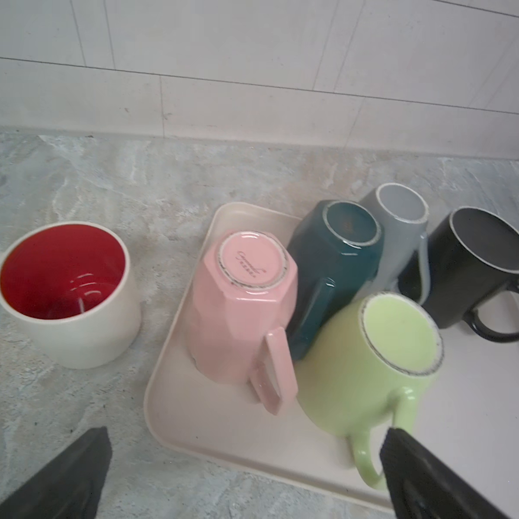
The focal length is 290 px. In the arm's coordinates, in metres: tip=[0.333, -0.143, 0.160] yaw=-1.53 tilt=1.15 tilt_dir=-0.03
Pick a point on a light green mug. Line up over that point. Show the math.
Light green mug: at (375, 373)
Where the gripper would land: (210, 490)
Gap right in the image ≈ 0.091 m
Gap up in the image ≈ 0.048 m
Image right, in the arm's axes = (cos(yaw), sin(yaw)) = (cos(-1.53), sin(-1.53)) = (0.041, -0.999)
Image up, in the arm's axes = (-sin(yaw), cos(yaw)) = (0.999, 0.041)
Move = gap right × image right + gap up × image up = 0.091 × (0.041, -0.999) + 0.048 × (0.999, 0.041) = (0.052, -0.089) m
New position = tip + move = (0.333, -0.143) + (0.052, -0.089) = (0.385, -0.232) m
Length of the move = √(0.052² + (-0.089)²) = 0.103 m
Lined up before moving (within 0.02 m)? 0.103 ≥ 0.02, so no
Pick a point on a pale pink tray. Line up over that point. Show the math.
Pale pink tray: at (204, 427)
Where the gripper would land: (210, 490)
Gap right in the image ≈ -0.008 m
Gap up in the image ≈ 0.039 m
Image right, in the arm's axes = (cos(yaw), sin(yaw)) = (cos(-1.53), sin(-1.53)) = (0.041, -0.999)
Image up, in the arm's axes = (-sin(yaw), cos(yaw)) = (0.999, 0.041)
Move = gap right × image right + gap up × image up = -0.008 × (0.041, -0.999) + 0.039 × (0.999, 0.041) = (0.039, 0.010) m
New position = tip + move = (0.333, -0.143) + (0.039, 0.010) = (0.372, -0.133) m
Length of the move = √(0.039² + 0.010²) = 0.040 m
Lined up before moving (within 0.02 m)? 0.040 ≥ 0.02, so no
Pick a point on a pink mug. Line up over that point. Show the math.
Pink mug: at (239, 315)
Where the gripper would land: (210, 490)
Gap right in the image ≈ 0.005 m
Gap up in the image ≈ 0.076 m
Image right, in the arm's axes = (cos(yaw), sin(yaw)) = (cos(-1.53), sin(-1.53)) = (0.041, -0.999)
Image up, in the arm's axes = (-sin(yaw), cos(yaw)) = (0.999, 0.041)
Move = gap right × image right + gap up × image up = 0.005 × (0.041, -0.999) + 0.076 × (0.999, 0.041) = (0.076, -0.002) m
New position = tip + move = (0.333, -0.143) + (0.076, -0.002) = (0.409, -0.145) m
Length of the move = √(0.076² + (-0.002)²) = 0.076 m
Lined up before moving (within 0.02 m)? 0.076 ≥ 0.02, so no
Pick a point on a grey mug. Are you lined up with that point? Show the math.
Grey mug: at (399, 221)
Where the gripper would land: (210, 490)
Gap right in the image ≈ 0.148 m
Gap up in the image ≈ 0.176 m
Image right, in the arm's axes = (cos(yaw), sin(yaw)) = (cos(-1.53), sin(-1.53)) = (0.041, -0.999)
Image up, in the arm's axes = (-sin(yaw), cos(yaw)) = (0.999, 0.041)
Move = gap right × image right + gap up × image up = 0.148 × (0.041, -0.999) + 0.176 × (0.999, 0.041) = (0.182, -0.141) m
New position = tip + move = (0.333, -0.143) + (0.182, -0.141) = (0.515, -0.284) m
Length of the move = √(0.182² + (-0.141)²) = 0.230 m
Lined up (within 0.02 m)? 0.230 ≥ 0.02, so no
